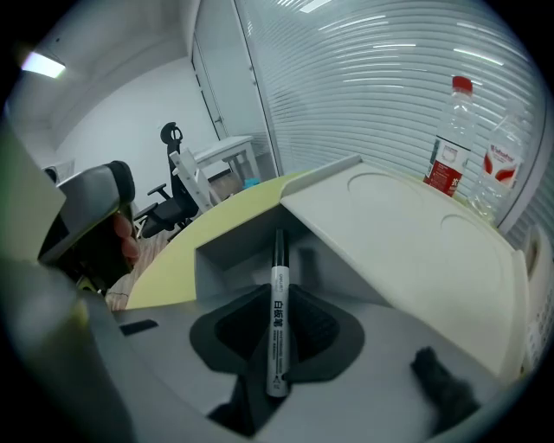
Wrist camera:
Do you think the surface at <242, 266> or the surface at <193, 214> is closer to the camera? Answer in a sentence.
The surface at <242, 266> sits closer.
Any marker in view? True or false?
true
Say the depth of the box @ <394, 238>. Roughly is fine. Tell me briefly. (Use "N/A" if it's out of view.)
Looks like 0.07 m.
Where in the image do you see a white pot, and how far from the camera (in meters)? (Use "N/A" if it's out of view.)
N/A
